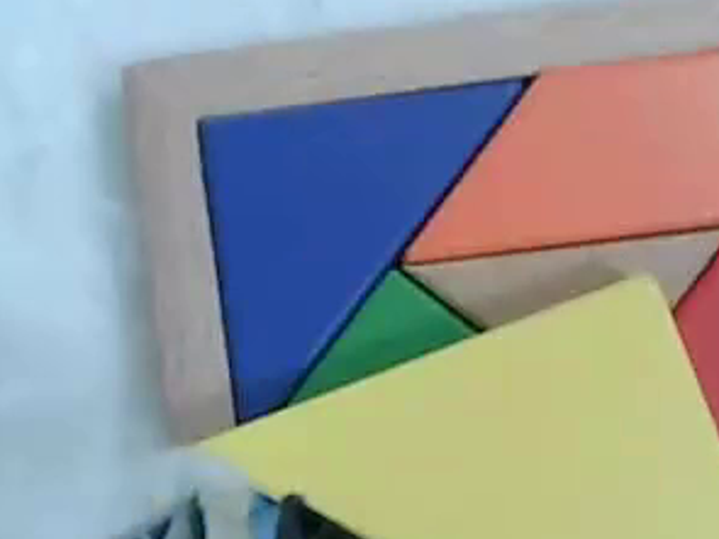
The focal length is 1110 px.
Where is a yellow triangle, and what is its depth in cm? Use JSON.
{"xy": [542, 459], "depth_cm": 14.0}
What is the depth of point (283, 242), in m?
0.146
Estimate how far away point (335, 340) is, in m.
0.146
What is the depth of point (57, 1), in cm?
15.2
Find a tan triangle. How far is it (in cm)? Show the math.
Position in the image: (498, 289)
Edges: (440, 297), (704, 264)
Size in pixels = √((704 - 440)² + (297 - 264)²) = 266 px
Real size ≈ 3.5 cm
Depth = focal length × real size / size in pixels = 1110 × 3.5 / 266 = 14.6 cm
